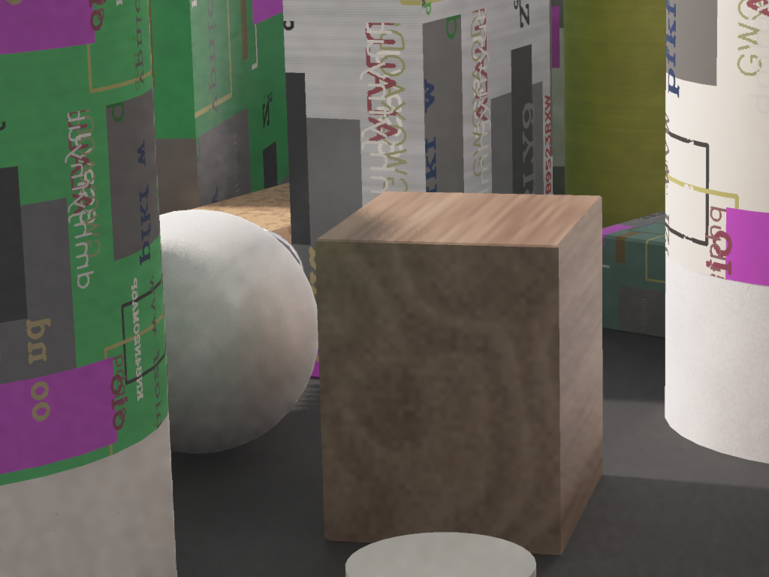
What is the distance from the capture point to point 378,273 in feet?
1.335

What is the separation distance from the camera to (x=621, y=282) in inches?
22.81

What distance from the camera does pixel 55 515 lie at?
34.0cm

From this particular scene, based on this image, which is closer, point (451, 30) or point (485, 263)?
point (485, 263)

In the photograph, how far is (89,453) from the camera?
343 mm

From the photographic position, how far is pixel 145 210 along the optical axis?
1.158ft

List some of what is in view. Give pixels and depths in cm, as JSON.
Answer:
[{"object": "bulb", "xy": [232, 329], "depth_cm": 45.5}]

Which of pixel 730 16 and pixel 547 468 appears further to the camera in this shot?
pixel 730 16

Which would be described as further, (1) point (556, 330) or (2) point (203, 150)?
(2) point (203, 150)

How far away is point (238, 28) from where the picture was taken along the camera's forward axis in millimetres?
641

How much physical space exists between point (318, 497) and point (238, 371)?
3.3 cm

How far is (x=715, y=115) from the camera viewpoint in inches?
18.06

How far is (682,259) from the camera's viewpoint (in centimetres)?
47.7

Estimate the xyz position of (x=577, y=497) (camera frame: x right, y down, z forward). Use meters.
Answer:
(0.039, 0.042, 0.427)

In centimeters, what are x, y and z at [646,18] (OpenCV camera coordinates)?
(8.1, -8.3, 64.9)

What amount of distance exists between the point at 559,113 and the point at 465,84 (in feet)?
0.665

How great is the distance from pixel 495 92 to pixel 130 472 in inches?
9.05

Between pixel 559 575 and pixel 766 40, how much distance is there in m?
0.125
